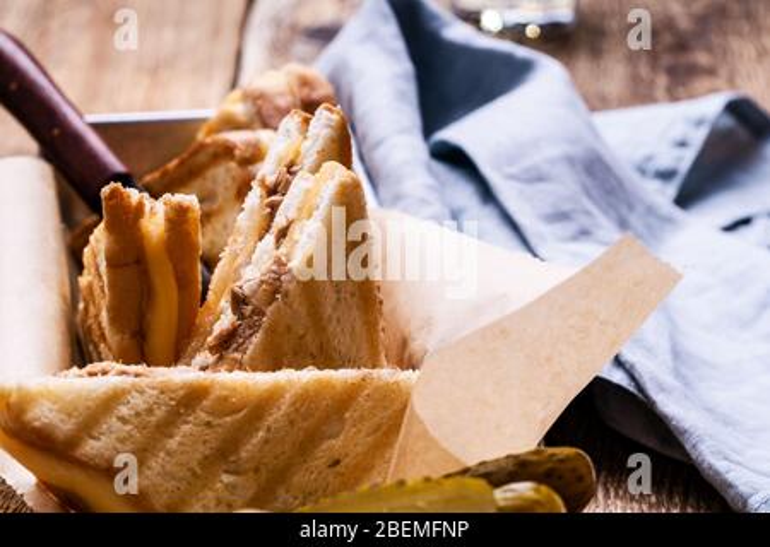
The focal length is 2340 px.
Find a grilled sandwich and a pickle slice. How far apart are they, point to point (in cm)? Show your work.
Grilled sandwich: at (281, 260), depth: about 75.3 cm
Pickle slice: at (444, 498), depth: about 63.2 cm
Gap in the image plane: about 8.1 cm
Depth gap = 75.3 - 63.2 = 12.1 cm
Total distance = sqrt(gap in the image plane^2 + depth gap^2) = sqrt(8.1^2 + 12.1^2) = 14.6 cm
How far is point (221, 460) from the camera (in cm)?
70.3
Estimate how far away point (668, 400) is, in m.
0.894
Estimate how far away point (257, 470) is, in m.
0.705
